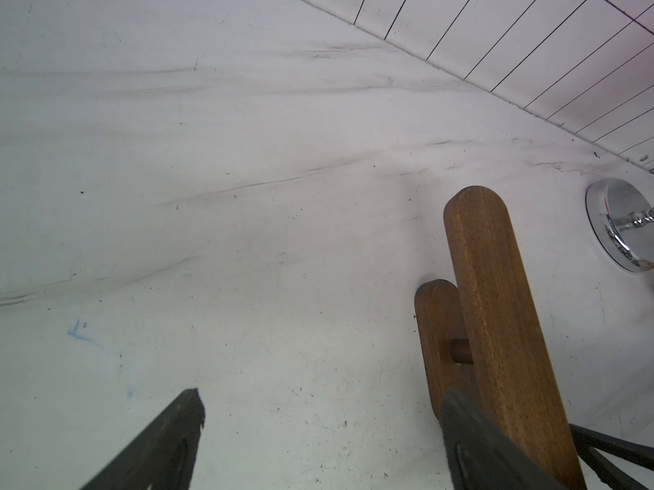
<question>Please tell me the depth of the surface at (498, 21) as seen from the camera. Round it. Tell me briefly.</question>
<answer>Maybe 38 centimeters.</answer>
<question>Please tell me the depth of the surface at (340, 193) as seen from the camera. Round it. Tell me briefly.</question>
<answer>Maybe 28 centimeters.</answer>
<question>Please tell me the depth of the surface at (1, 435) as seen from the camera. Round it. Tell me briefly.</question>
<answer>Maybe 15 centimeters.</answer>
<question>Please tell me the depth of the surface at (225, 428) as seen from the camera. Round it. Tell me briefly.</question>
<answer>Maybe 19 centimeters.</answer>
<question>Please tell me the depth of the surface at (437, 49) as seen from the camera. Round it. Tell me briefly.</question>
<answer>Maybe 41 centimeters.</answer>
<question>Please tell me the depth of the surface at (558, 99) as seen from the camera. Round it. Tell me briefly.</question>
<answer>Maybe 47 centimeters.</answer>
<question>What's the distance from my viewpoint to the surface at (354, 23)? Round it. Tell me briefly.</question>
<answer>The camera is 38 centimeters from the surface at (354, 23).</answer>
